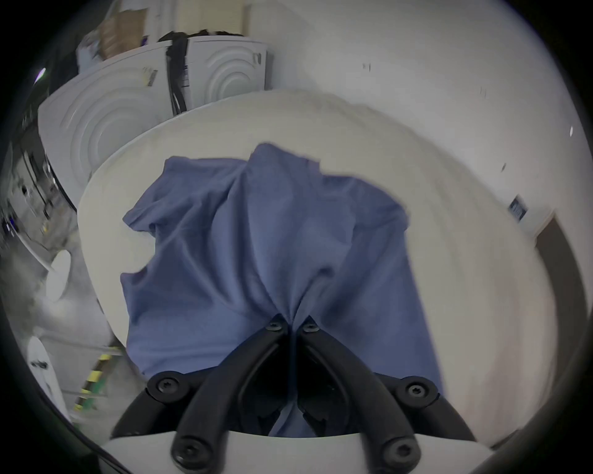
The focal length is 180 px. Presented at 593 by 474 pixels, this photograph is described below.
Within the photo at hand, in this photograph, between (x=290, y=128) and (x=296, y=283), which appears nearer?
(x=296, y=283)

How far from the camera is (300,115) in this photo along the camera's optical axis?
405mm

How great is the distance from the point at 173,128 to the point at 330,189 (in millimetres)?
452

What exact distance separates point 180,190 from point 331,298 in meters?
0.22

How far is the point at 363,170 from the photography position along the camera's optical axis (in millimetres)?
273

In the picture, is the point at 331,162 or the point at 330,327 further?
the point at 331,162

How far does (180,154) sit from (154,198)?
12.6cm

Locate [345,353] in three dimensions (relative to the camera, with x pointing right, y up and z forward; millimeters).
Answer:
(21, -50, 64)

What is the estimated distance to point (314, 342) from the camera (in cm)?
7.3

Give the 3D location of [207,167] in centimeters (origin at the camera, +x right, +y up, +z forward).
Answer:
(-13.1, 10.3, 22.4)

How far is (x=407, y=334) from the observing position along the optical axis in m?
0.13

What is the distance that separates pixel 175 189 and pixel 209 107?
463 millimetres

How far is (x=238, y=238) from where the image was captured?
0.15 meters

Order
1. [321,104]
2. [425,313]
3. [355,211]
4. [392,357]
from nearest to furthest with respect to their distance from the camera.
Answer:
[392,357]
[425,313]
[355,211]
[321,104]

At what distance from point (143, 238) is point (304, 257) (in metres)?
0.19

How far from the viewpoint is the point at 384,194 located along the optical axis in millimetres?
233

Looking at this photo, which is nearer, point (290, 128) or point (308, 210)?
point (308, 210)

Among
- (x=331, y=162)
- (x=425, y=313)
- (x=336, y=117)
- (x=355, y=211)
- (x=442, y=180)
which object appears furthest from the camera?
(x=336, y=117)

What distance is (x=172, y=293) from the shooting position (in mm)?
120

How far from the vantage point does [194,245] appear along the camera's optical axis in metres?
0.14

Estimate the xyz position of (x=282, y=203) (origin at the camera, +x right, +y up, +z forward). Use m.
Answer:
(-0.015, 0.037, 0.183)

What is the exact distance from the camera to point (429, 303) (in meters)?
0.15

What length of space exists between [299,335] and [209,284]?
0.09 meters
